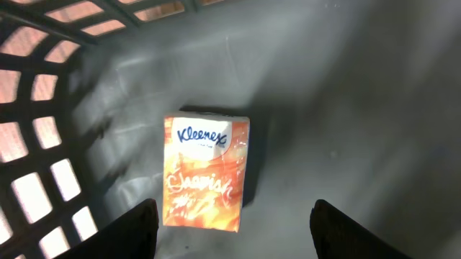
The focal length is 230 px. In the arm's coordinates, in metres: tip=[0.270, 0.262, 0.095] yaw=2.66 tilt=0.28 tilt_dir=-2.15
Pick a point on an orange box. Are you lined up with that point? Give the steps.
Orange box: pixel (205, 137)
Going straight down, the gripper lands at: (228, 176)
Offset right in the image ≈ -0.013 m
Offset up in the image ≈ 0.023 m
Image right, in the arm's axes = (cos(yaw), sin(yaw)) = (cos(2.66), sin(2.66)) = (-0.886, 0.463)
Image up, in the arm's axes = (-sin(yaw), cos(yaw)) = (-0.463, -0.886)
Move = offset right × image right + offset up × image up = -0.013 × (-0.886, 0.463) + 0.023 × (-0.463, -0.886) = (0.001, -0.026) m
Target = tip + move = (0.270, 0.262) + (0.001, -0.026) = (0.271, 0.236) m
Length of the move = √(0.001² + (-0.026)²) = 0.026 m
Lined up (within 0.02 m)? 0.026 ≥ 0.02, so no
